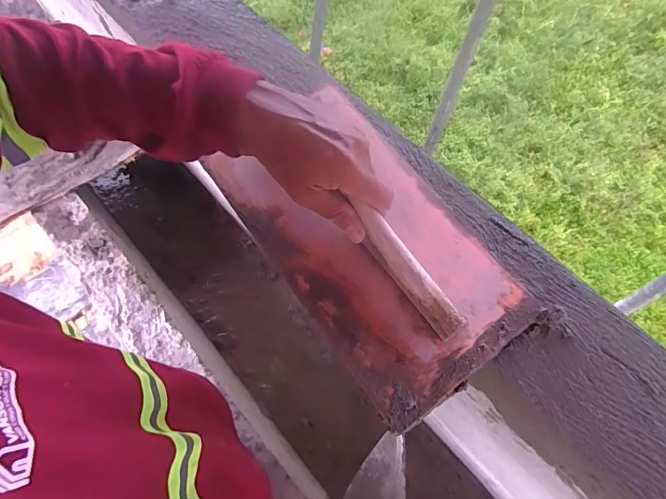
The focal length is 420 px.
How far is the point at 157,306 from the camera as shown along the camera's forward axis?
827 millimetres

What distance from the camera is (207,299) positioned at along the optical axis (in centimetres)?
111.0

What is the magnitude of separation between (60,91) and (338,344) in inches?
11.17

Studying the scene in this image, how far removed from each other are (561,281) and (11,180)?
3.400 feet

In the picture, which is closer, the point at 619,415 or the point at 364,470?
the point at 619,415

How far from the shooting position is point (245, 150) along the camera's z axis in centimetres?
34.1

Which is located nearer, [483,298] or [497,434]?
[483,298]

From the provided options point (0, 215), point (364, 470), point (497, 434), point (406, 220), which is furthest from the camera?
point (0, 215)

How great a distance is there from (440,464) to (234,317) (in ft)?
1.95

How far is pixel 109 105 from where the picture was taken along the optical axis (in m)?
0.33

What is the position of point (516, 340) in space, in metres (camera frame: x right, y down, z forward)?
(0.158, 0.078, 0.350)

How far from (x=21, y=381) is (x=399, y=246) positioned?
26.0cm

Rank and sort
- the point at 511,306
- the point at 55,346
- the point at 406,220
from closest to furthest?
the point at 55,346 → the point at 511,306 → the point at 406,220

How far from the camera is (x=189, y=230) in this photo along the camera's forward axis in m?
1.18

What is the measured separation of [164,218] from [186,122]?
925mm

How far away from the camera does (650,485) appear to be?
30.2cm

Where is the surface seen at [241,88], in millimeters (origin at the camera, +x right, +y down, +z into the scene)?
(-70, -126, 328)

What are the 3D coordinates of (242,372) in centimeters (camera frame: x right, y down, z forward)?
(-21.4, 29.4, 103.7)

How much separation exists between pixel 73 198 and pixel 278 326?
0.53 meters

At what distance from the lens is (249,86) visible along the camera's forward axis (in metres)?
0.33

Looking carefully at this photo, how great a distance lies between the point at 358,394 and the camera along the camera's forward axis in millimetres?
965

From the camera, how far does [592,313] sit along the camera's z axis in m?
0.36

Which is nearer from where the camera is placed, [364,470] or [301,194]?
[301,194]
